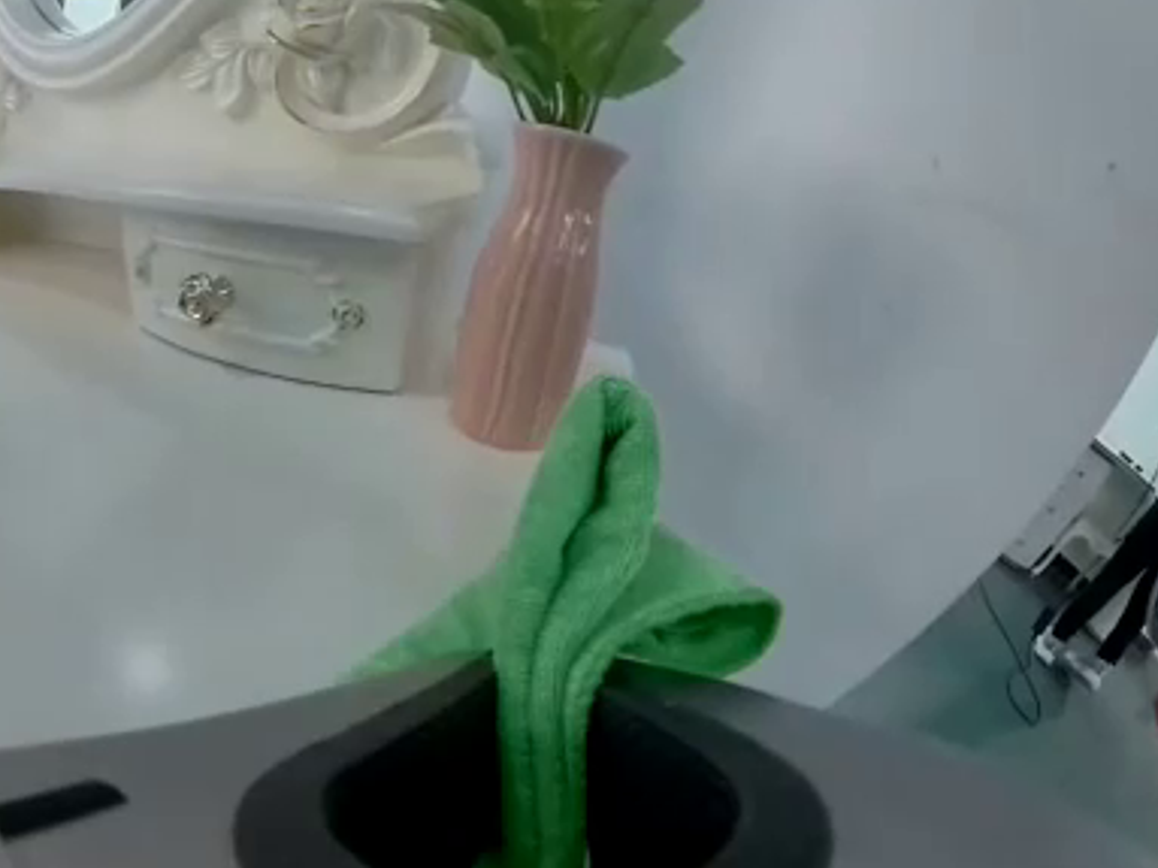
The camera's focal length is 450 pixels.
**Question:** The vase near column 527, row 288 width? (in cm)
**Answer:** 4.8 cm

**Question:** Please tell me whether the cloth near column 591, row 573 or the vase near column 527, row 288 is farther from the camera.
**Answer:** the vase

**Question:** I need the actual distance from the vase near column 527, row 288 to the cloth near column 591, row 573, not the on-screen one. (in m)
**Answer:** 0.111 m

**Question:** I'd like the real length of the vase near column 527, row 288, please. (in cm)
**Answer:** 12.8 cm

